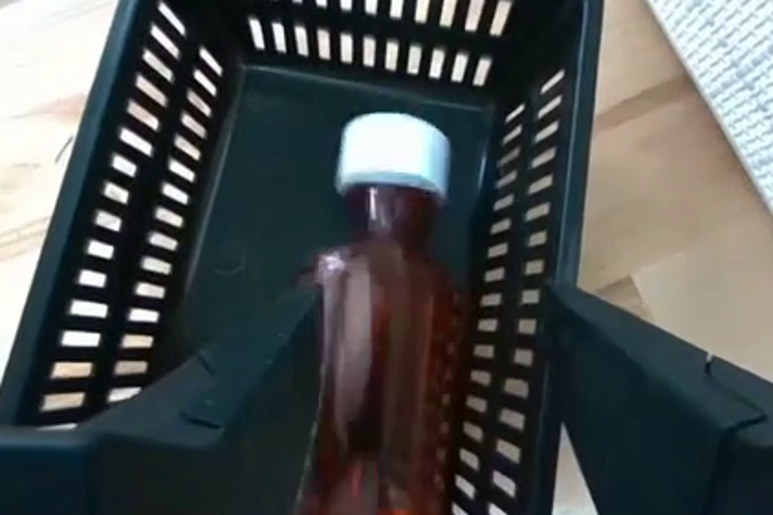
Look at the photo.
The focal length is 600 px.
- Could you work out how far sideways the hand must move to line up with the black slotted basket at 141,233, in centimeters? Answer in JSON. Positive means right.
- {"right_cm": -7.2}
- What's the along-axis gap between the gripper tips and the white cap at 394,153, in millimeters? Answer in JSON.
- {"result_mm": 41}
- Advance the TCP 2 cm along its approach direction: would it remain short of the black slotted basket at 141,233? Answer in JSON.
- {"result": true}
